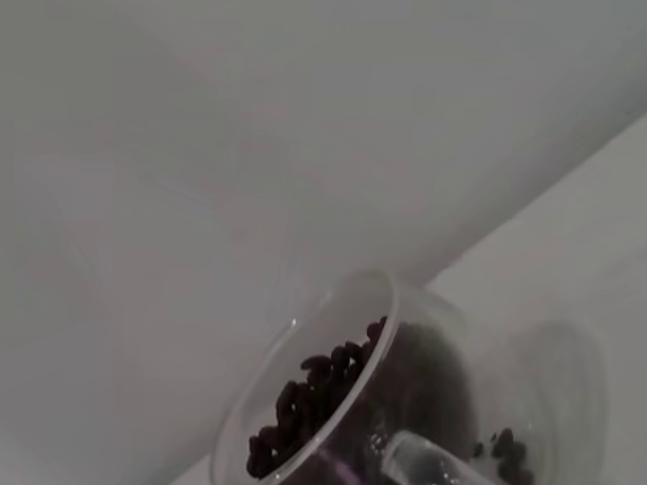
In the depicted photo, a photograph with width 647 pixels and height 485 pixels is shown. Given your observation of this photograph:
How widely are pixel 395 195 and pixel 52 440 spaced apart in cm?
25.2

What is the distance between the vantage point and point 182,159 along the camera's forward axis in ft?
1.455

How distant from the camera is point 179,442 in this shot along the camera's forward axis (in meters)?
0.539

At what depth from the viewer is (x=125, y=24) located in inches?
16.17

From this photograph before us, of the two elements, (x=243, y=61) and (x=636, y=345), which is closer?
(x=636, y=345)

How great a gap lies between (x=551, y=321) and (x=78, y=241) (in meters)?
0.243

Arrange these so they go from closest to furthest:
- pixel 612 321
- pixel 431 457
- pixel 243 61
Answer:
pixel 431 457 < pixel 612 321 < pixel 243 61

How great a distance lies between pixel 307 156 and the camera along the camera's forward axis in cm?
43.8

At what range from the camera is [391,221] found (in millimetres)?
453

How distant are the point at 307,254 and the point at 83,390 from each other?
0.511 feet

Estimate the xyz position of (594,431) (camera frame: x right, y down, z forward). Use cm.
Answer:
(8.2, 5.7, 29.0)

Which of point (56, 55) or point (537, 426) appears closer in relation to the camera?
point (537, 426)

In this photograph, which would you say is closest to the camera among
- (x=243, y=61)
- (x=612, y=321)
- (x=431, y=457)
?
(x=431, y=457)

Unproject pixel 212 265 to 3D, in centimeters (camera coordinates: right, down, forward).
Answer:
(-5.6, 1.1, 47.4)

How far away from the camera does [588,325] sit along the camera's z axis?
32.6 cm

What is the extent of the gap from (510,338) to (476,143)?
4.26 inches

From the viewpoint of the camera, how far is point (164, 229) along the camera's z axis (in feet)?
1.524

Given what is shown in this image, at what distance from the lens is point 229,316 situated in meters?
0.490

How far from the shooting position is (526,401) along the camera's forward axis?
1.005 feet

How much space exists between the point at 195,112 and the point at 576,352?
20.5cm

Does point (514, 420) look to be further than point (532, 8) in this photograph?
No

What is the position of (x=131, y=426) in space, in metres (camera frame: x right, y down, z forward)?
(-0.108, 0.103, 0.535)

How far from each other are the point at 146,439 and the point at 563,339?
0.287 meters
